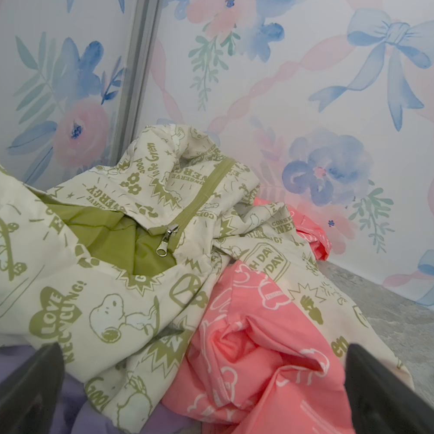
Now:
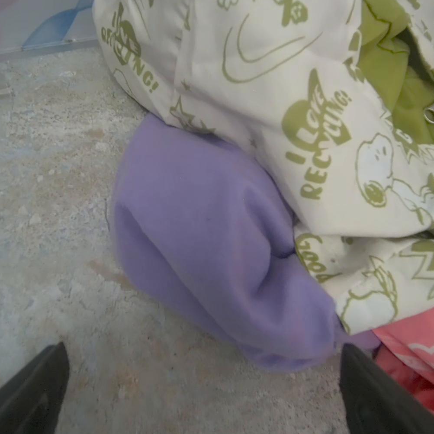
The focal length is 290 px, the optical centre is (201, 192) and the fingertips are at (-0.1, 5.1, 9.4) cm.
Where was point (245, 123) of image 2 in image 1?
[16, 336]
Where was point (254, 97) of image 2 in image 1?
[8, 324]
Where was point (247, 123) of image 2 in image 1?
[16, 335]
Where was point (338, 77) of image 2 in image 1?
[74, 274]
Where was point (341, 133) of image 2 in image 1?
[73, 314]
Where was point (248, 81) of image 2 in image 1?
[2, 316]
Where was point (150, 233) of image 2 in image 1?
out of view
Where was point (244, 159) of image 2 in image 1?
[27, 356]
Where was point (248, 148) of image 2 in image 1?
[32, 345]
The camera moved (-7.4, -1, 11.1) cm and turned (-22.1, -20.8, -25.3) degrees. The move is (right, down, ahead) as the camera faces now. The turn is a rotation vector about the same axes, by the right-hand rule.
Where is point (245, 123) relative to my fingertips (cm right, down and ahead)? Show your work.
In image 1: (16, 336)
Lens distortion: small
Corrected for the turn = (16, 336) rotated by (22.1, 20.8, 25.3) degrees = (133, 153)
Disparity in x = 133 − 245 = -112 px
Pixels from centre = 133 − 201 = -68 px
Depth = (focal length × move right − pixels from centre × move ahead) ÷ disparity = (290 × (-7.4) − (-68) × 11.1) ÷ (-112) = (-2146 − (-754.8)) ÷ (-112) = -1391.2 ÷ (-112) = 12.4 cm
Right of the camera ≈ 1.9 cm
Down from the camera ≈ -2.8 cm
Offset = (right, down, depth) − fingertips = (1.9, -2.8, 12.4) − (-0.1, 5.1, 9.4) = (2.0, -7.9, 3.0) cm
Would the fingertips close on that exact spot? no
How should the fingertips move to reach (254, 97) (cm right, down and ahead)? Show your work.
In image 1: (8, 324)
Lens distortion: small
Corrected for the turn = (8, 324) rotated by (22.1, 20.8, 25.3) degrees = (131, 141)
Disparity in x = 131 − 254 = -123 px
Pixels from centre = 131 − 201 = -70 px
Depth = (focal length × move right − pixels from centre × move ahead) ÷ disparity = (290 × (-7.4) − (-70) × 11.1) ÷ (-123) = (-2146 − (-777)) ÷ (-123) = -1369 ÷ (-123) = 11.1 cm
Right of the camera ≈ 2.0 cm
Down from the camera ≈ -3.4 cm
Offset = (right, down, depth) − fingertips = (2.0, -3.4, 11.1) − (-0.1, 5.1, 9.4) = (2.1, -8.5, 1.7) cm
Would the fingertips close on that exact spot? no
